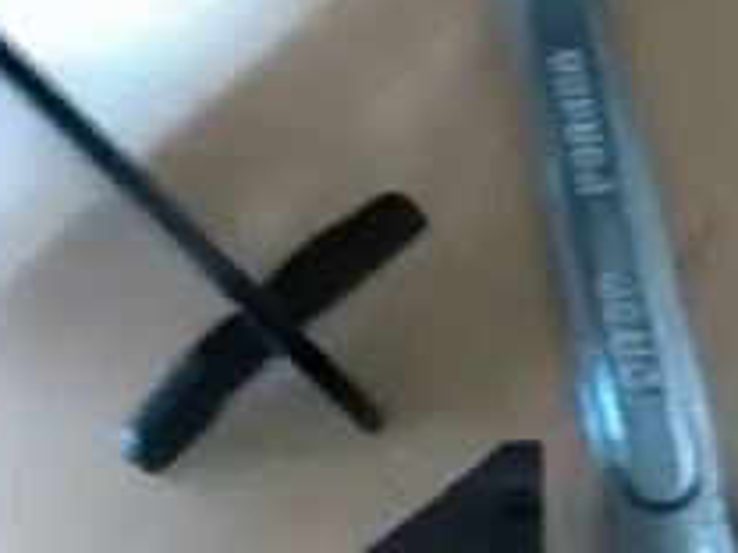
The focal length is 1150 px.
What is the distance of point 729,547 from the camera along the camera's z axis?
8.6 centimetres

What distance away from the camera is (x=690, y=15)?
0.108 m

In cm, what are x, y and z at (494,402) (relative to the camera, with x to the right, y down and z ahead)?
(1.1, 1.1, 9.9)

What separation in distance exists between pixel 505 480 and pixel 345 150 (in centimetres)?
3.7

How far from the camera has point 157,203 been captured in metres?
0.118

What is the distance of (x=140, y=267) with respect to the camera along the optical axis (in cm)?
12.0

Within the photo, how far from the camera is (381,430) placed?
0.332ft

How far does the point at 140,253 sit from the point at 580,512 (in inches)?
2.08

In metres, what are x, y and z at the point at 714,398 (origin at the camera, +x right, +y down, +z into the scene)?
(0.029, 0.010, 0.093)

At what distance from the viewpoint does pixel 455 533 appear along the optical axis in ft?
0.270

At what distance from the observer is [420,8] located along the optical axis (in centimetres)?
11.8

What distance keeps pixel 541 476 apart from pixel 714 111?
3.7 cm

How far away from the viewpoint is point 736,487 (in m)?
0.090

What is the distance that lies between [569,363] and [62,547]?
0.049 metres

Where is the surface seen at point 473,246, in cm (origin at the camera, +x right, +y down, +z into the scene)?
(1.0, -0.3, 10.5)

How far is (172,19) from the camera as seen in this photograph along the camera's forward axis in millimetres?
132

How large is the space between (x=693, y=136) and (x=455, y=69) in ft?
0.081

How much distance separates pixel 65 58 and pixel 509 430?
0.068 metres
